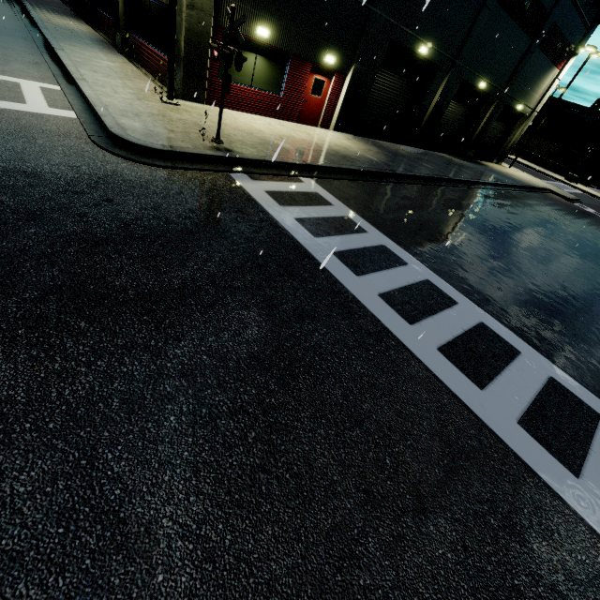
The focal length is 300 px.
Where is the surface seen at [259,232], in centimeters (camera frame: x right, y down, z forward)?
(-82, -135, 605)

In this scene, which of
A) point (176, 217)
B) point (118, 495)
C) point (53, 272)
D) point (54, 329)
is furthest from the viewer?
point (176, 217)

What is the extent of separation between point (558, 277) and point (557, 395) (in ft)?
21.7

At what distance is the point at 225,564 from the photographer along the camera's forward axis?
2.22m

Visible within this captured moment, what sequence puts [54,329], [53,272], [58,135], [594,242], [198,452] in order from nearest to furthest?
1. [198,452]
2. [54,329]
3. [53,272]
4. [58,135]
5. [594,242]

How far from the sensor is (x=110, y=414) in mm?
2740

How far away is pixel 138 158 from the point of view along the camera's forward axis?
6758 mm

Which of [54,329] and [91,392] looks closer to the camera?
[91,392]

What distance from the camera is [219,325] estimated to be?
3922 millimetres

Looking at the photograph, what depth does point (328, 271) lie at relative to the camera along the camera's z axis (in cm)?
575

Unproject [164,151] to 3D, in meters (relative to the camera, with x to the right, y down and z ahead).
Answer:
(-3.19, -3.50, 7.07)

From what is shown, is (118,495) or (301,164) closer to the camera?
(118,495)

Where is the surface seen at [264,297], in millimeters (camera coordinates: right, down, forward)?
(-540, -36, 4609)

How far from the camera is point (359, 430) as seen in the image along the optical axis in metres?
3.39

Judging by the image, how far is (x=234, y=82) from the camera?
39.5 feet

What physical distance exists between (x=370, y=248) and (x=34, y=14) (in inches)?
846

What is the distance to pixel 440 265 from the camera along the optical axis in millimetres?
7551

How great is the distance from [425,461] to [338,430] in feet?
3.38

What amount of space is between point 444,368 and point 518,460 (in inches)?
54.6

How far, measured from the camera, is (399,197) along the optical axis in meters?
11.2

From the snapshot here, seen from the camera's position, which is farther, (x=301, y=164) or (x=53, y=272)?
(x=301, y=164)

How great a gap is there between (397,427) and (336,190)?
25.4ft

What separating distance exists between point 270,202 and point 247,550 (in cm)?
659
